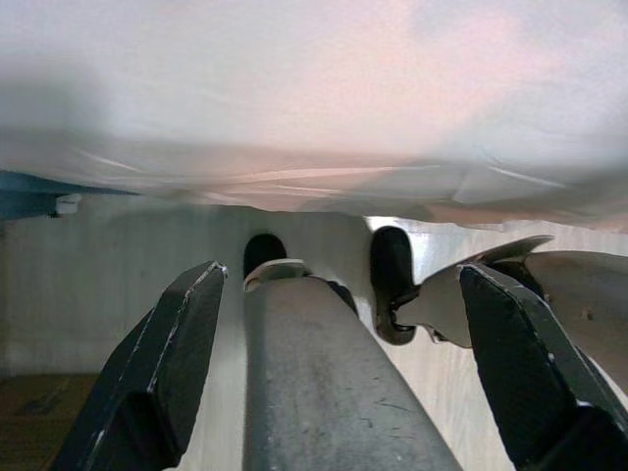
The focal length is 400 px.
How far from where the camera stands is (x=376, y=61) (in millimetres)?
172

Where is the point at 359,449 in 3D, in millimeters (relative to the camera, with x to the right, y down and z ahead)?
(13, 66, 122)

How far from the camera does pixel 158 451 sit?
0.074 meters

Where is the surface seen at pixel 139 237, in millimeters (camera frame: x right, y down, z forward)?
(-281, 5, 631)

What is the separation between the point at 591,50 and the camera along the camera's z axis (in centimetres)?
18.3

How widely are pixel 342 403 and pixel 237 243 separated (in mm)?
532

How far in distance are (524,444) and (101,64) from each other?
19.2 cm

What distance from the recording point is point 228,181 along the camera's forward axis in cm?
21.2

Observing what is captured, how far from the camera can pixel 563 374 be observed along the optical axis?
6.8 cm

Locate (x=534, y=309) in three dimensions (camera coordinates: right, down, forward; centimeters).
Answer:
(4.5, 1.6, 8.3)

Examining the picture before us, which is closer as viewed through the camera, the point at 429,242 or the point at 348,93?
the point at 348,93

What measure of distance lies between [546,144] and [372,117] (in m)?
0.090

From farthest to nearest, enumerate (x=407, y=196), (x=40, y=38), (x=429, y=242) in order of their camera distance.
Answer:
1. (x=429, y=242)
2. (x=407, y=196)
3. (x=40, y=38)

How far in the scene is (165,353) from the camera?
0.072 m

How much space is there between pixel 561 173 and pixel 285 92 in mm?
150

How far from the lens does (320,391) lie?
14.7cm

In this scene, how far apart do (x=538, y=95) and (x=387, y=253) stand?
1.433 feet

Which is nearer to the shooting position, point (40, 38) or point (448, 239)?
point (40, 38)

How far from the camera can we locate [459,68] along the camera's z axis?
0.177 m

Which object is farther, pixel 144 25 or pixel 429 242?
pixel 429 242

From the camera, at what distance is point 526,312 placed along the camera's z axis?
82 mm

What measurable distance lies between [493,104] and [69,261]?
25.89 inches

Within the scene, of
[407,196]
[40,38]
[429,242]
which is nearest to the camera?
[40,38]
